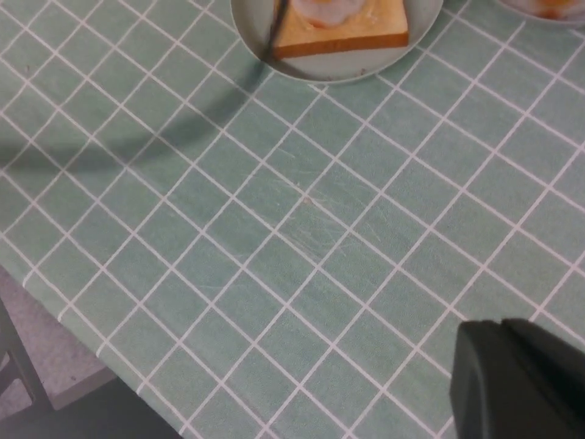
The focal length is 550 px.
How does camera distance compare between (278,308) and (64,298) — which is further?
(64,298)

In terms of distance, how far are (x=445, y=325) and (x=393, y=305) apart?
0.131 feet

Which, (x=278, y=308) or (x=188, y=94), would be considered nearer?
(x=278, y=308)

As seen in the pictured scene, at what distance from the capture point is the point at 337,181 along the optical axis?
467mm

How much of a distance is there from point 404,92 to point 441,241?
133 mm

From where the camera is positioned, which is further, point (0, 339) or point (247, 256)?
point (0, 339)

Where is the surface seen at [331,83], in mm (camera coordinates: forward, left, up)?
(487, -34, 119)

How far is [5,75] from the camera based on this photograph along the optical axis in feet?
1.829

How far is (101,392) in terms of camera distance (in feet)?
1.659

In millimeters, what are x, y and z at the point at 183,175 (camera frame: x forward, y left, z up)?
(494, 98, 40)

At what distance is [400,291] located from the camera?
1.425 feet

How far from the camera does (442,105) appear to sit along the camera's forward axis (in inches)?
18.50

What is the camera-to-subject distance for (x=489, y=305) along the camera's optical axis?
421 millimetres

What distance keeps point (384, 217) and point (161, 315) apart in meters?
0.203

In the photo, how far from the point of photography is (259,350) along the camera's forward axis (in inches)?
17.34

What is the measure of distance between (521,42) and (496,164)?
0.111 metres

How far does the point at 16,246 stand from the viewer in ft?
1.651

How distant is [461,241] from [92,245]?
316 mm

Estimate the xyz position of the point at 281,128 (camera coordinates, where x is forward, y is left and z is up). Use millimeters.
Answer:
(489, 9, 80)

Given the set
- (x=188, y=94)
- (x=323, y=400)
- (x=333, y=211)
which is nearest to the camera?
(x=323, y=400)

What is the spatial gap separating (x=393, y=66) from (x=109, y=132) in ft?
0.874

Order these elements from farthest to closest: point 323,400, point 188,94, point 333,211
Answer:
point 188,94, point 333,211, point 323,400

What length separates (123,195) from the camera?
1.634 ft
